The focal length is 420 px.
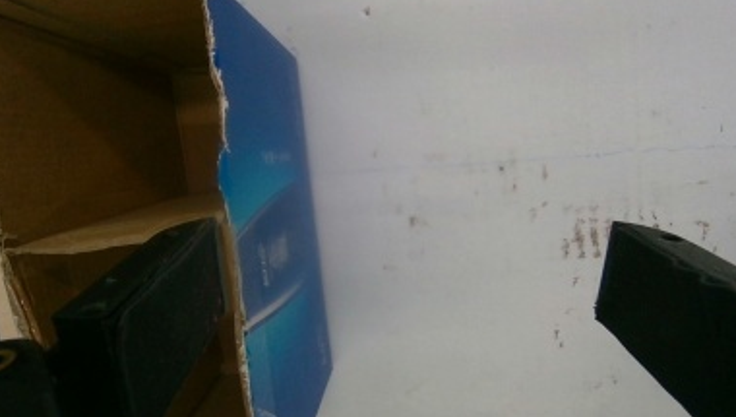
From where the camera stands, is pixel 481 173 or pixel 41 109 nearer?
pixel 41 109

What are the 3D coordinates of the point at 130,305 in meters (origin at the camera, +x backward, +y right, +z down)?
(-0.062, -0.035, 0.014)

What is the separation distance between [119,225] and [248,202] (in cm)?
6.7

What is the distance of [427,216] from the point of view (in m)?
0.32

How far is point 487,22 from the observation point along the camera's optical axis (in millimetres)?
295

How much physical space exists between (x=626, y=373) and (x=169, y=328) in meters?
0.37

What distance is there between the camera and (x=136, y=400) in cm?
6.3

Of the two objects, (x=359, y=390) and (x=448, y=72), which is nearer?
(x=448, y=72)

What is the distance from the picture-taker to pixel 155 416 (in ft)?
0.22

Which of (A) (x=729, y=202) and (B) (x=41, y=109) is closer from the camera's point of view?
(B) (x=41, y=109)

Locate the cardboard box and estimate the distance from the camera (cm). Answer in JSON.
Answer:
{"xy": [92, 150], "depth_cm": 22.5}

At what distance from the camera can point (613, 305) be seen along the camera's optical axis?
8.9cm

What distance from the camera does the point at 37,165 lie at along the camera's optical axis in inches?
7.45

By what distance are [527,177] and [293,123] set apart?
17.3 centimetres

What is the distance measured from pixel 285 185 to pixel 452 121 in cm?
13.4

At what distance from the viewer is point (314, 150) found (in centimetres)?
31.8

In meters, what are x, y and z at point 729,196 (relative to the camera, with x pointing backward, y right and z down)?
(-0.302, 0.261, -0.008)

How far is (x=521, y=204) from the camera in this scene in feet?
1.03
